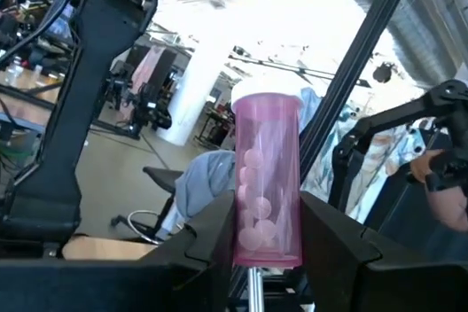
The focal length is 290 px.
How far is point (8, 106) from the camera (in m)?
1.151
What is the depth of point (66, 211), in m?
0.343
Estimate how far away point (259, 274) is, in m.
0.544
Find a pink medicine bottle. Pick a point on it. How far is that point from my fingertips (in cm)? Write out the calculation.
Where the fingertips would meet: pixel (270, 205), depth ≈ 11.0 cm
Pink medicine bottle: pixel (267, 178), depth ≈ 9.5 cm
Forward = object depth - fingertip depth = 9.5 - 11.0 = -1.5 cm
Right of the fingertips ≈ -0.2 cm
Down from the fingertips ≈ -1.1 cm
Distance = √(forward² + right² + down²) = √((-1.5)² + (-0.2)² + (-1.1)²) = 1.9 cm
